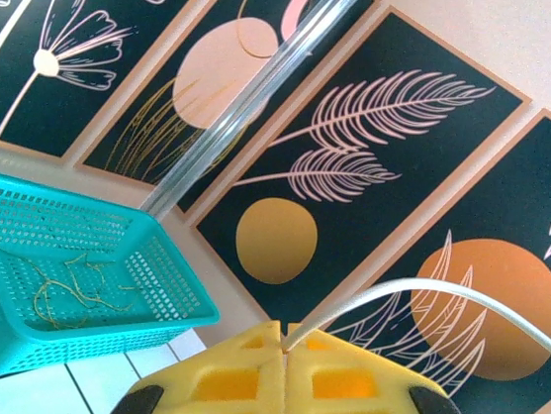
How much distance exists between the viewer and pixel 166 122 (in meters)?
0.757

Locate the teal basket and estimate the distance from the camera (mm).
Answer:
(108, 334), 434 mm

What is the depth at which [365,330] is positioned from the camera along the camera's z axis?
72.0 cm

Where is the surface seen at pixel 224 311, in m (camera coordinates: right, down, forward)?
(-0.109, 0.221, 0.829)

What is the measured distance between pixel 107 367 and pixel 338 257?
17.13 inches

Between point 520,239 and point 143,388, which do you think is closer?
point 143,388

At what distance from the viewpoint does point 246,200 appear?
0.843 meters

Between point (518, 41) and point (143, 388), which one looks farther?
point (518, 41)

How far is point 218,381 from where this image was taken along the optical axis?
72 millimetres

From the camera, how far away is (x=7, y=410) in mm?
400

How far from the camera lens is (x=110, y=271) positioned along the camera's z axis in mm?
694

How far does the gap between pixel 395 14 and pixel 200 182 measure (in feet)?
1.766

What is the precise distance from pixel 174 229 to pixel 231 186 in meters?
0.171

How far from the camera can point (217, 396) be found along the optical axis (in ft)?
0.243

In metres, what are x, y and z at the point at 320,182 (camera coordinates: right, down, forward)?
(0.089, -0.049, 0.790)

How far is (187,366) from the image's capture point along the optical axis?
0.071 meters

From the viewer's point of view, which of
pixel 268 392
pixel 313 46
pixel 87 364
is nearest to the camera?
pixel 268 392

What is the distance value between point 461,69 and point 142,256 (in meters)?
0.682
